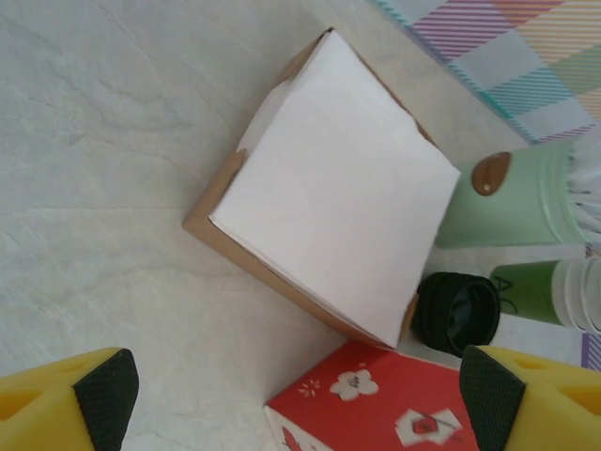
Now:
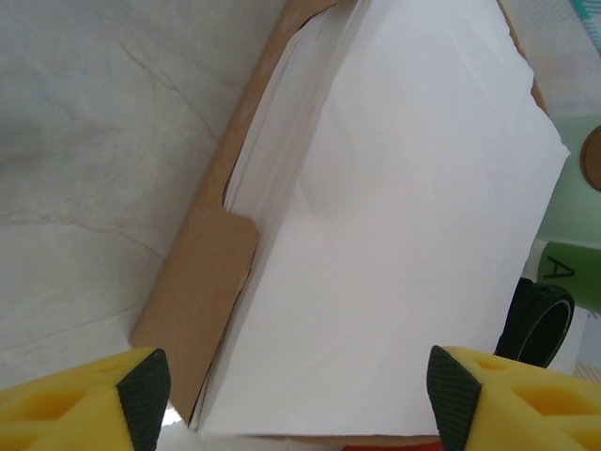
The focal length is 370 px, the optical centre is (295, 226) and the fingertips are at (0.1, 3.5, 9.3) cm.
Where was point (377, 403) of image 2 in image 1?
[312, 268]
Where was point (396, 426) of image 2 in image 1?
[329, 295]
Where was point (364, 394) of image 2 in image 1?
[302, 256]
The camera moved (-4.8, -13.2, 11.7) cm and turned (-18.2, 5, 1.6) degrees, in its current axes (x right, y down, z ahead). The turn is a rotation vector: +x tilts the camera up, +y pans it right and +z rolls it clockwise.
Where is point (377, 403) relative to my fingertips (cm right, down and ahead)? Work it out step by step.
Same point in image 1: (312, 268)
Lens distortion: small
With the camera's turn undone = (312, 268) rotated by (18.2, -5, -1.6) degrees = (279, 149)
Shift in y = 149 - 403 = -254 px
Pixels from centre = 149 - 226 = -77 px
Depth = (focal length * move down - pixels from centre * move ahead) / shift = (370 * (-13.2) - (-77) * 11.7) / (-254) = (-4884 - (-900.9)) / (-254) = -3983.1 / (-254) = 15.7 cm
Right of the camera = (x - centre x) * depth / focal length = (377 - 295) * 15.7 / 370 = 3.5 cm
Down from the camera = (y - centre y) * depth / focal length = (403 - 226) * 15.7 / 370 = 7.5 cm
From the fingertips = (right, down, depth) - fingertips = (3.5, 7.5, 15.7) - (0.1, 3.5, 9.3) = (3.4, 4.0, 6.4) cm
Is that point where the fingertips would close? no
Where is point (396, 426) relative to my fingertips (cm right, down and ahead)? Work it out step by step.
Same point in image 1: (329, 295)
Lens distortion: small
With the camera's turn undone = (329, 295) rotated by (18.2, -5, -1.6) degrees = (296, 176)
Shift in y = 176 - 426 = -250 px
Pixels from centre = 176 - 226 = -50 px
Depth = (focal length * move down - pixels from centre * move ahead) / shift = (370 * (-13.2) - (-50) * 11.7) / (-250) = (-4884 - (-585)) / (-250) = -4299 / (-250) = 17.2 cm
Right of the camera = (x - centre x) * depth / focal length = (396 - 295) * 17.2 / 370 = 4.7 cm
Down from the camera = (y - centre y) * depth / focal length = (426 - 226) * 17.2 / 370 = 9.3 cm
From the fingertips = (right, down, depth) - fingertips = (4.7, 9.3, 17.2) - (0.1, 3.5, 9.3) = (4.6, 5.8, 7.9) cm
Is that point where the fingertips would close? no
